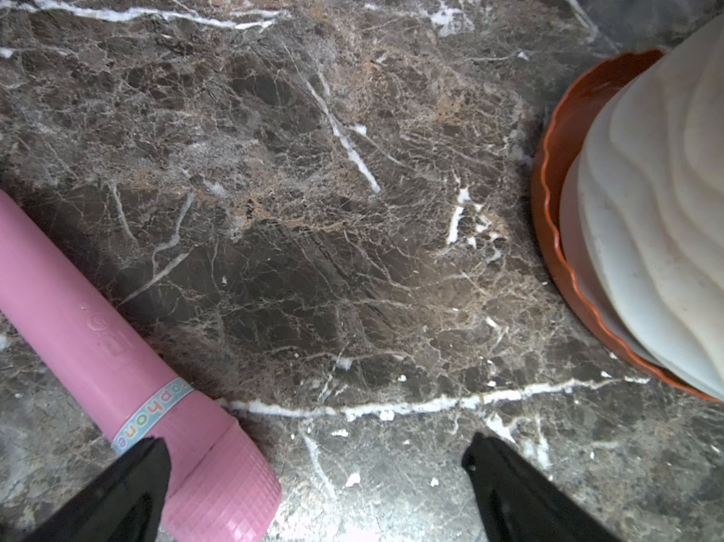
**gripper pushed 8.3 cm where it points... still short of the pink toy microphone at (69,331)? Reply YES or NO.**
NO.

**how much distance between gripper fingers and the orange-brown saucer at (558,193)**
8.7 in.

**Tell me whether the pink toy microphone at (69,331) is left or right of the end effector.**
Left.

